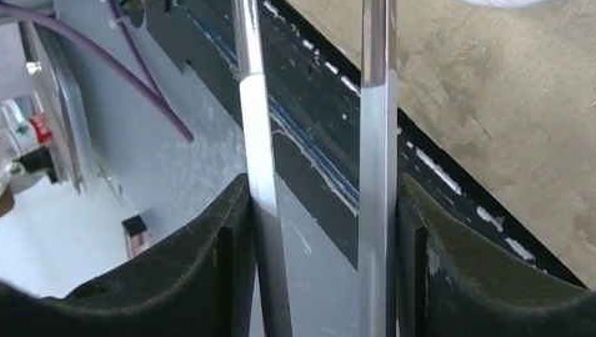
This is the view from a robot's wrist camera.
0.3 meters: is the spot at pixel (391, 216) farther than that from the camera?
no
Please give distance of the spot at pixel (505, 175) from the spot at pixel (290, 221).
about 18.9 centimeters
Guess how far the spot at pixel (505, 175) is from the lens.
about 21.3 centimeters
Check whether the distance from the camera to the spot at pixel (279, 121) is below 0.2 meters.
no
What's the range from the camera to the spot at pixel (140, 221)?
about 78.7 centimeters
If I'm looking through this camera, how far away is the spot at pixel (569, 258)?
about 20.4 centimeters
